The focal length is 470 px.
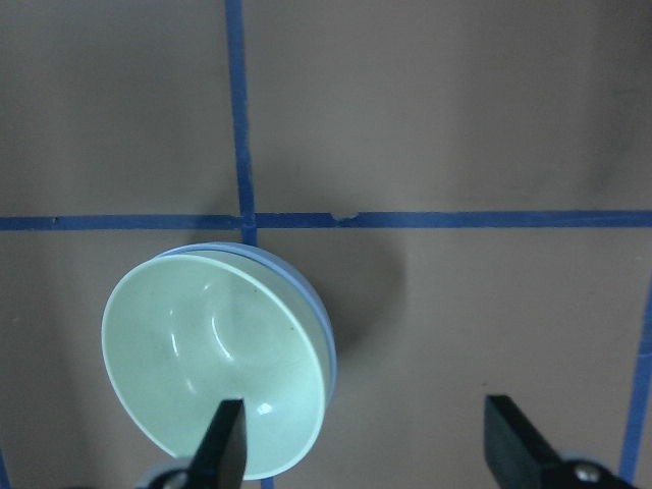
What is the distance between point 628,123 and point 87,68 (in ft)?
1.014

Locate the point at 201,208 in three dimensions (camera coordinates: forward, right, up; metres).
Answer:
(0.300, -0.080, 0.024)

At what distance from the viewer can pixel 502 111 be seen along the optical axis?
255mm

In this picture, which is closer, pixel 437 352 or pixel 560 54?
pixel 560 54

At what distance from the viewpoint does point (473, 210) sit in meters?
0.272

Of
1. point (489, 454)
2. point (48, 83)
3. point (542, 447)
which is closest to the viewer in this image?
point (542, 447)

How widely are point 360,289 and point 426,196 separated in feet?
0.233

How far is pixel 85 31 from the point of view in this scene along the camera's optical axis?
0.919 feet

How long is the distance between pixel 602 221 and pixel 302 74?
187 mm

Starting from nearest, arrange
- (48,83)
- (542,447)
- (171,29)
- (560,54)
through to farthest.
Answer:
(542,447), (560,54), (171,29), (48,83)

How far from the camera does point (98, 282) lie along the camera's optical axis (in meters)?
0.327

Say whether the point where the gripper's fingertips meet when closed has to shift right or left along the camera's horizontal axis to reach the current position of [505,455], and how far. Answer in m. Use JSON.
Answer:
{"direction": "right", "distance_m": 0.038}

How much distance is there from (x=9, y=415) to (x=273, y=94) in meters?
0.328

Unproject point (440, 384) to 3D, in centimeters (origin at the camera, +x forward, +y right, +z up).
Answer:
(30.6, 7.3, -9.0)

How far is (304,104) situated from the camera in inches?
10.68

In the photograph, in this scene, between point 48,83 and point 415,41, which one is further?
point 48,83

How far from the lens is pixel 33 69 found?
0.292 metres

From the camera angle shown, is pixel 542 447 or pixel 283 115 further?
pixel 283 115

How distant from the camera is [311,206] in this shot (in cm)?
28.7

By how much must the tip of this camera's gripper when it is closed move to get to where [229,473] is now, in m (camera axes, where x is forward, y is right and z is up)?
(-0.035, -0.038, -0.002)

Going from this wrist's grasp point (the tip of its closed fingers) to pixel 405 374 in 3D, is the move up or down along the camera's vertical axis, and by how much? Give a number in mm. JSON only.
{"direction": "down", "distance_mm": 26}

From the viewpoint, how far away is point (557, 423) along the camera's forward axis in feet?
0.983

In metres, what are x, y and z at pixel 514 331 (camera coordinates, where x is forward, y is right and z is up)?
(0.288, 0.114, -0.052)

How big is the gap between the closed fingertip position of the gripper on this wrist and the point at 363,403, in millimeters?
166

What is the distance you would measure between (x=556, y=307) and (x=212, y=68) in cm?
24.6

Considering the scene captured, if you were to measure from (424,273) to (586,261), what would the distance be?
91 mm

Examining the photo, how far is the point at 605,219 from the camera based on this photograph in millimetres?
261
